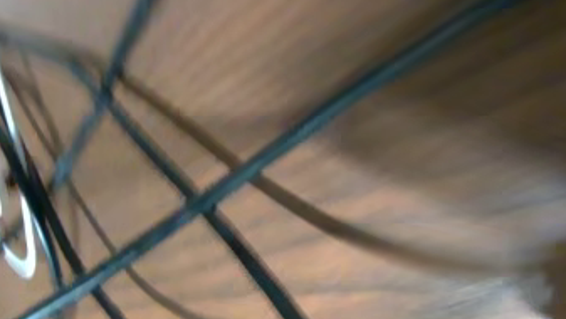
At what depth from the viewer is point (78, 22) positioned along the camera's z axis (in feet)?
0.643

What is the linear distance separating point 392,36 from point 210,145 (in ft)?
0.216

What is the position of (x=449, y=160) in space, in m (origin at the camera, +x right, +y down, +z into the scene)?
(0.033, 0.000, 0.110)

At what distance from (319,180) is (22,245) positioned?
202mm

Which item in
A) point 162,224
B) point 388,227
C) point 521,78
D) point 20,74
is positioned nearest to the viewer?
point 521,78

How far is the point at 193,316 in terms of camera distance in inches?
7.15

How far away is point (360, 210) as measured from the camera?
12.7cm

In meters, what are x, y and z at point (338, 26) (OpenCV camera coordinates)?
(0.012, -0.029, 0.122)

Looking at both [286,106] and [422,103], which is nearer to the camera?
[422,103]

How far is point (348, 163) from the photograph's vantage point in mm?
127

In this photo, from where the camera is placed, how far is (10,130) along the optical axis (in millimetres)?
253

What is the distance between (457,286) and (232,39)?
8.3 centimetres

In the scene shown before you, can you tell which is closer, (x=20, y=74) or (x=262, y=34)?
(x=262, y=34)

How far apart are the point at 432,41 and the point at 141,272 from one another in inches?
5.41

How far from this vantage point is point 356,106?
0.401 ft

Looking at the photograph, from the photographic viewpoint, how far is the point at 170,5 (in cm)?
16.0

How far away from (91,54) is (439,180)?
0.443 feet

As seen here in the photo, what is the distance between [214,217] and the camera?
164mm

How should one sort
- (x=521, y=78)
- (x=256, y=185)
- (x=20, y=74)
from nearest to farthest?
(x=521, y=78) < (x=256, y=185) < (x=20, y=74)

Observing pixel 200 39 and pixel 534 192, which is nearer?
pixel 534 192

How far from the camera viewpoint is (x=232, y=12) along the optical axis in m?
0.144

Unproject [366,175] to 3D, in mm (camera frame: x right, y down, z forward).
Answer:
(19, 4, 124)

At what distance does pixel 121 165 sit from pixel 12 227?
0.120 meters
